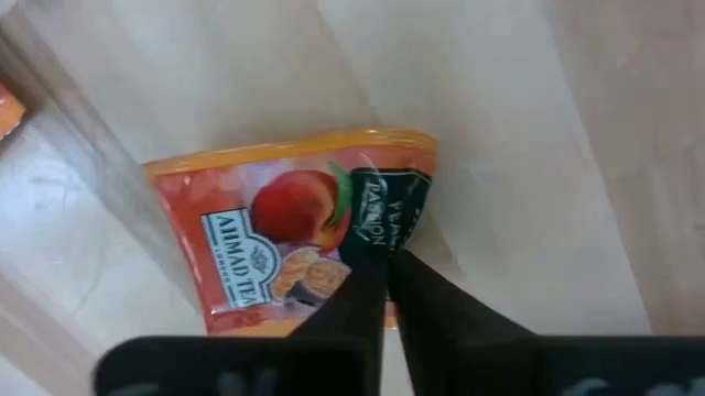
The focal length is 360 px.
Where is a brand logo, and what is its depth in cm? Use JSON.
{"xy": [246, 254], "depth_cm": 9.9}
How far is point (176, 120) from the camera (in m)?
0.092
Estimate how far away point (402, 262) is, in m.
0.096
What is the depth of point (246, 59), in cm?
8.5
